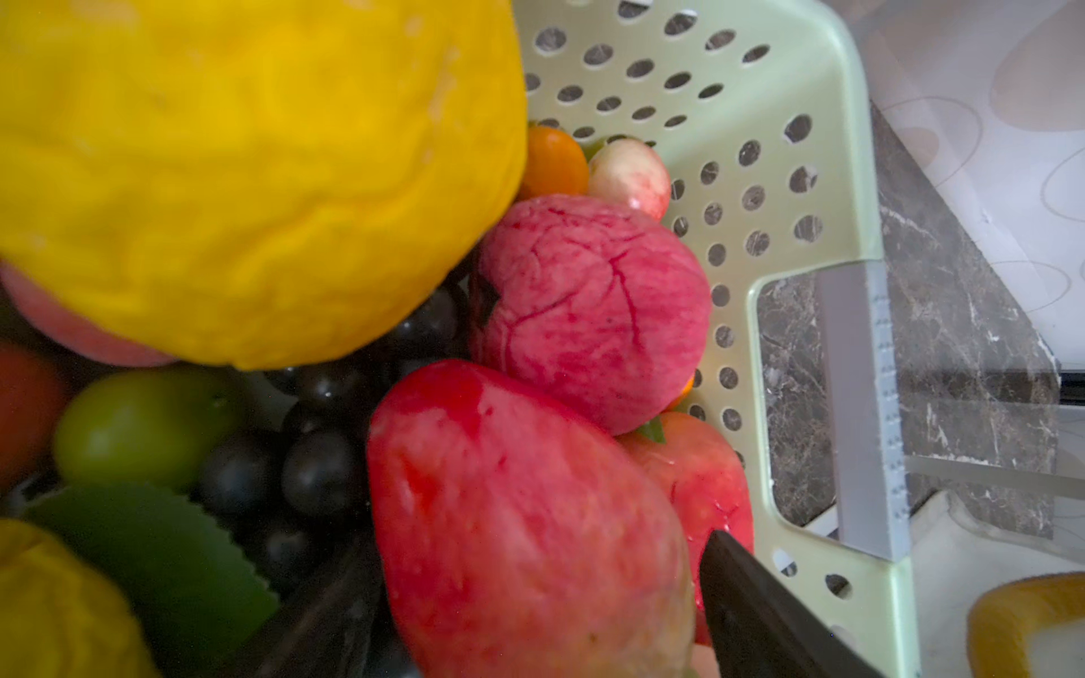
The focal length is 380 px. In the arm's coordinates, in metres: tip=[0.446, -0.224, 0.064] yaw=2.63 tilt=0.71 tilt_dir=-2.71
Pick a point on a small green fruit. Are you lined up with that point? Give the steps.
Small green fruit: at (140, 423)
Going straight down, the gripper lands at: (534, 559)
Offset right in the image ≈ -0.080 m
Offset up in the image ≈ 0.033 m
Image right, in the arm's axes = (cos(yaw), sin(yaw)) = (cos(2.63), sin(2.63)) = (-0.872, 0.490)
Image up, in the arm's axes = (-sin(yaw), cos(yaw)) = (-0.490, -0.872)
Move = offset right * image right + offset up * image up = -0.080 * (-0.872, 0.490) + 0.033 * (-0.490, -0.872) = (0.054, -0.068) m
Target = tip + move = (0.446, -0.224) + (0.054, -0.068) = (0.500, -0.292) m
Distance to move = sqrt(0.054^2 + (-0.068)^2) = 0.087 m
Lined up (within 0.02 m)? 0.087 >= 0.02, so no
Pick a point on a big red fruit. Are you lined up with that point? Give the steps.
Big red fruit: at (517, 516)
Going straight down, the gripper lands at: (534, 559)
Offset right in the image ≈ -0.018 m
Offset up in the image ≈ 0.021 m
Image right, in the arm's axes = (cos(yaw), sin(yaw)) = (cos(2.63), sin(2.63)) = (-0.872, 0.490)
Image up, in the arm's axes = (-sin(yaw), cos(yaw)) = (-0.490, -0.872)
Move = offset right * image right + offset up * image up = -0.018 * (-0.872, 0.490) + 0.021 * (-0.490, -0.872) = (0.005, -0.027) m
Target = tip + move = (0.446, -0.224) + (0.005, -0.027) = (0.451, -0.251) m
Distance to move = sqrt(0.005^2 + (-0.027)^2) = 0.027 m
Lined up (within 0.02 m)? 0.027 >= 0.02, so no
